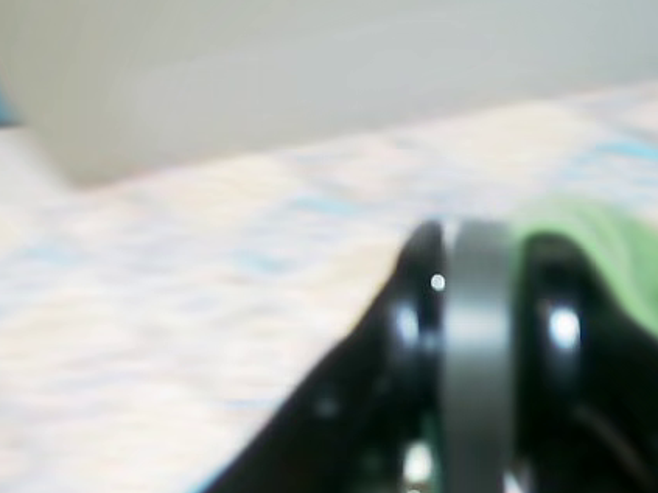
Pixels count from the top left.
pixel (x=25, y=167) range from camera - 83 cm
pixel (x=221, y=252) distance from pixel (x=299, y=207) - 6 cm
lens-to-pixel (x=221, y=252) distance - 64 cm
